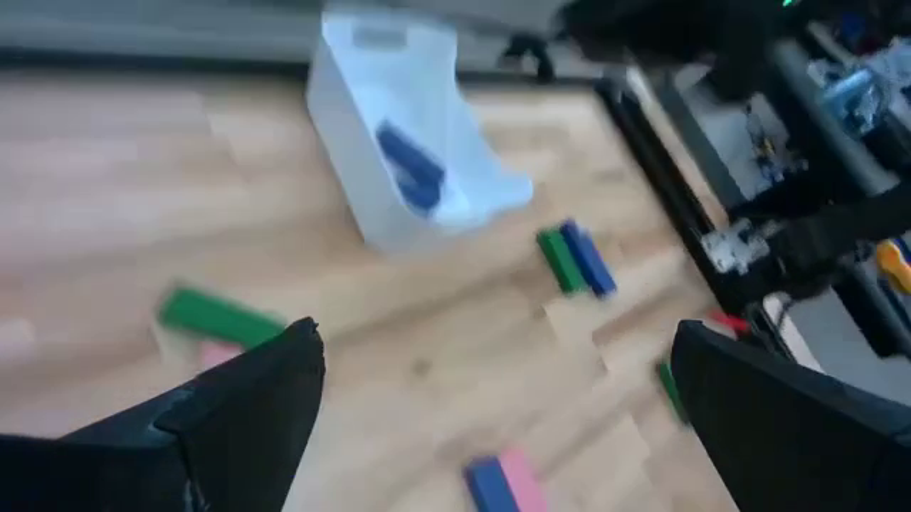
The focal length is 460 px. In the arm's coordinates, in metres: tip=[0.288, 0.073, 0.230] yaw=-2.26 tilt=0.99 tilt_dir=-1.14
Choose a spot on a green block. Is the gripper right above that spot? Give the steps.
Green block: pixel (194, 312)
Where the gripper would land: (264, 446)
Offset right in the image ~ -0.059 m
Offset up in the image ~ 0.073 m
Image right, in the arm's axes = (cos(yaw), sin(yaw)) = (cos(-2.26), sin(-2.26)) = (-0.636, -0.772)
Image up, in the arm's axes = (-sin(yaw), cos(yaw)) = (0.772, -0.636)
Move = offset right * image right + offset up * image up = -0.059 * (-0.636, -0.772) + 0.073 * (0.772, -0.636) = (0.094, -0.001) m
Goal = tip + move = (0.288, 0.073) + (0.094, -0.001) = (0.382, 0.072) m
Distance to move = sqrt(0.094**2 + (-0.001)**2) = 0.094 m
Lined up (within 0.02 m)? 0.094 >= 0.02, so no
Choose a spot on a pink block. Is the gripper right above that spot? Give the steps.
Pink block: pixel (514, 462)
Where the gripper would land: (264, 446)
Offset right in the image ~ 0.183 m
Offset up in the image ~ -0.003 m
Image right, in the arm's axes = (cos(yaw), sin(yaw)) = (cos(-2.26), sin(-2.26)) = (-0.636, -0.772)
Image up, in the arm's axes = (-sin(yaw), cos(yaw)) = (0.772, -0.636)
Move = offset right * image right + offset up * image up = 0.183 * (-0.636, -0.772) + (-0.003) * (0.772, -0.636) = (-0.119, -0.139) m
Goal = tip + move = (0.288, 0.073) + (-0.119, -0.139) = (0.169, -0.066) m
Distance to move = sqrt((-0.119)**2 + (-0.139)**2) = 0.183 m
Lined up (within 0.02 m)? 0.183 >= 0.02, so no
